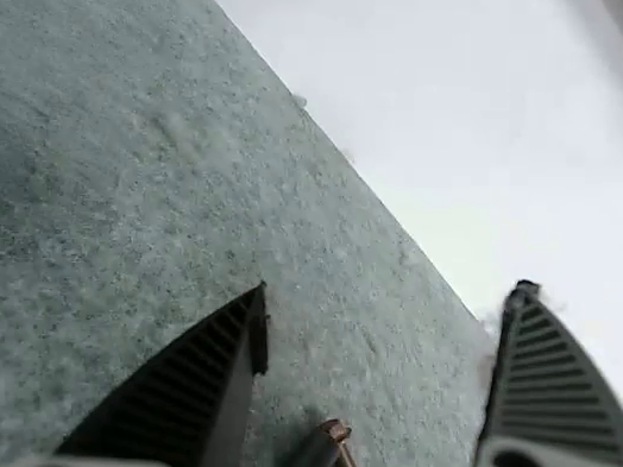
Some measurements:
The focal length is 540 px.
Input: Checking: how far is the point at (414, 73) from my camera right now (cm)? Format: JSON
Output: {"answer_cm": 43.5}
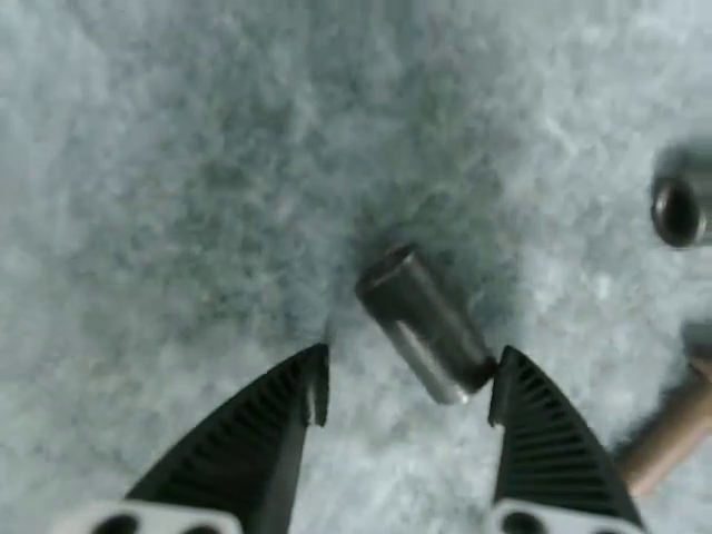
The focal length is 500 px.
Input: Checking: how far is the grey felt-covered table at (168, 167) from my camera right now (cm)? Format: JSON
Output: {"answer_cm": 11.8}
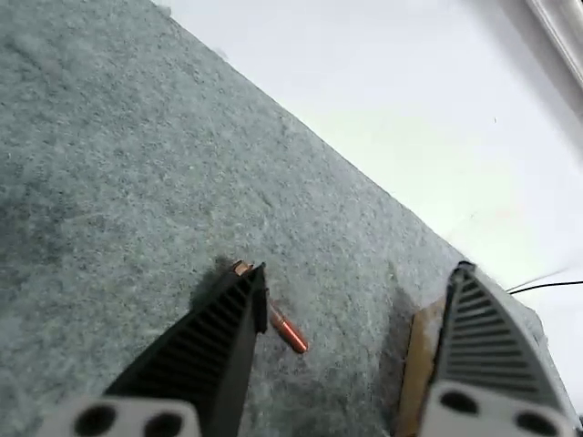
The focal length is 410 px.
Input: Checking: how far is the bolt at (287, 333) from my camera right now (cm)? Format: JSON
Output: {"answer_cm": 26.8}
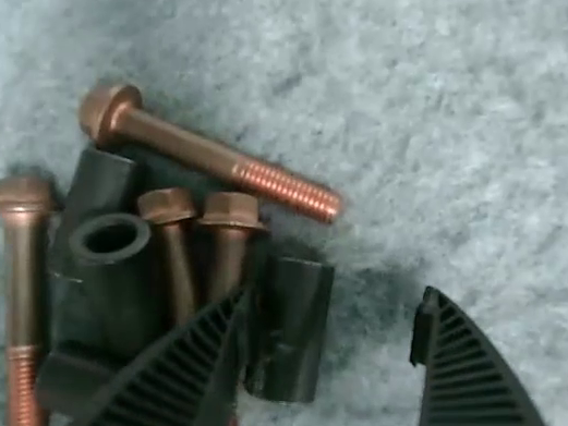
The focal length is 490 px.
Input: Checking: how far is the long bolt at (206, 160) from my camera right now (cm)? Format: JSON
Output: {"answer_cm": 12.9}
